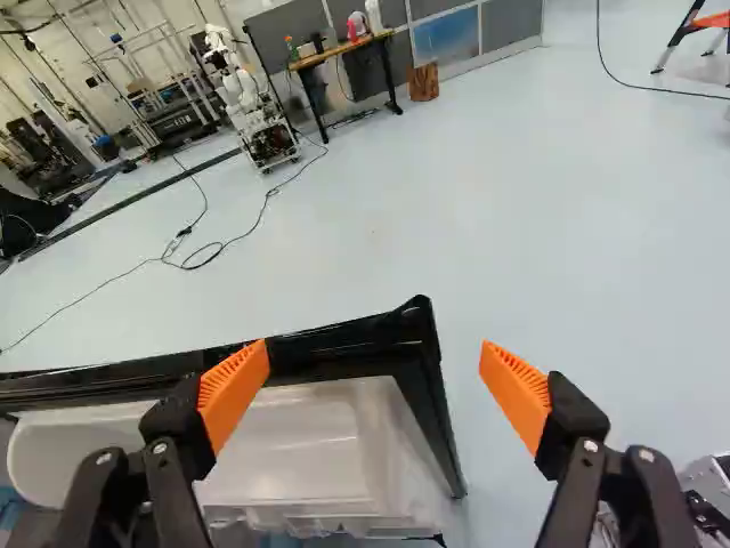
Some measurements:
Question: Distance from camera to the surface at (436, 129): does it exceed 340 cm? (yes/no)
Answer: No

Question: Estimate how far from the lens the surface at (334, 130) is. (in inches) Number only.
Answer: 133.0

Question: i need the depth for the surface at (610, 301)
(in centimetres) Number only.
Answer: 101.1

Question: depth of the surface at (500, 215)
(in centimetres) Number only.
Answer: 150.4

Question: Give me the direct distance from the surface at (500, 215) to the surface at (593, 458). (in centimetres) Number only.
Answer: 159.5

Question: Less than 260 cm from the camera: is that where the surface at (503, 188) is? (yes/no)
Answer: Yes

